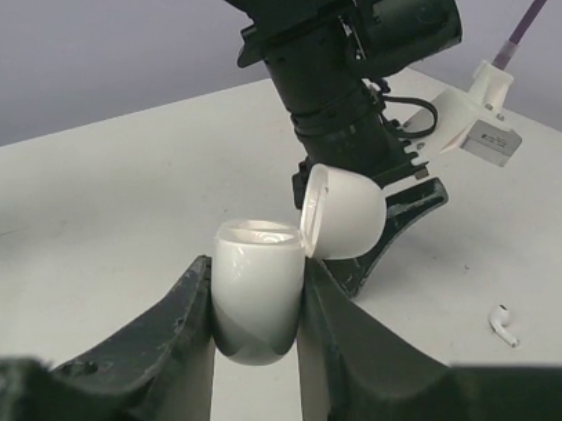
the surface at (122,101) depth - 82.2 cm.
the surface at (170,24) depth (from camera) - 80.3 cm.
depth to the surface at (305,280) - 12.3 cm.
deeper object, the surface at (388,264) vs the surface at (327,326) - The surface at (388,264).
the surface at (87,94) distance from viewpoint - 79.0 cm.
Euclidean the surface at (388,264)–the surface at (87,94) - 54.3 cm.
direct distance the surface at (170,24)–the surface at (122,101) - 13.9 cm.
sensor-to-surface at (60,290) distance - 45.5 cm.
